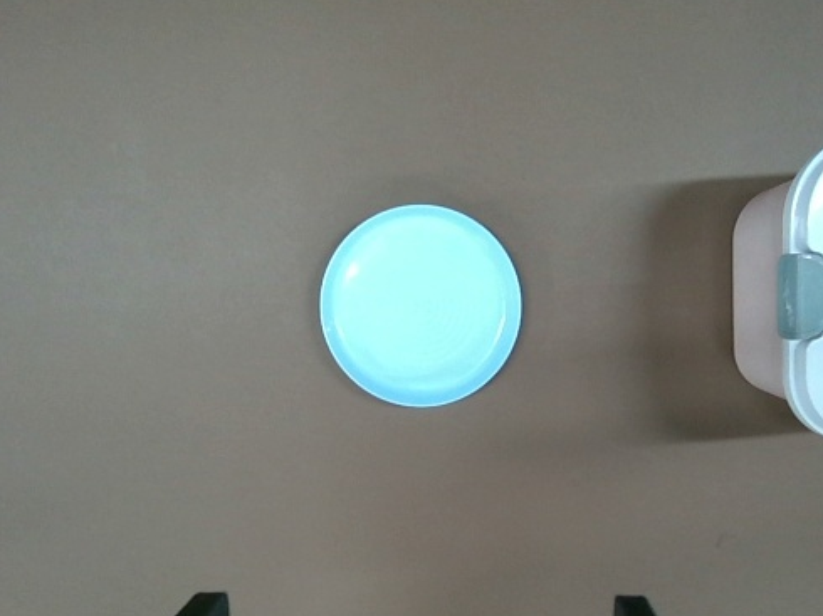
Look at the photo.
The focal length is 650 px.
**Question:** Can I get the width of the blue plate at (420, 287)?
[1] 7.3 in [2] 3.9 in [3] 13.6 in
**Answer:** 1

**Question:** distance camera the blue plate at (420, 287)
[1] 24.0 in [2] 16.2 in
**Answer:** 1

